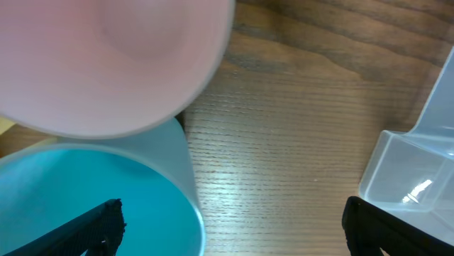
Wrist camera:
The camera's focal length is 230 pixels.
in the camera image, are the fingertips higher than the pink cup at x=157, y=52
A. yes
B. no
B. no

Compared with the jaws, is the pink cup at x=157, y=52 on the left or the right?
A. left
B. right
A. left

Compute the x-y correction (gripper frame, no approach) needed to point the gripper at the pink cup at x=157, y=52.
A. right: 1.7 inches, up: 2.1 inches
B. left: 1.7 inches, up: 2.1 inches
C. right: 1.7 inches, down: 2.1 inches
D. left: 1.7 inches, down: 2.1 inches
B. left: 1.7 inches, up: 2.1 inches

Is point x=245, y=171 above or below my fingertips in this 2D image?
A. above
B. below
A. above

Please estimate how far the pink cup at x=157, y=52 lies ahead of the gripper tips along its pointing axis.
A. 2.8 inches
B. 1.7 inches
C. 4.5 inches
A. 2.8 inches

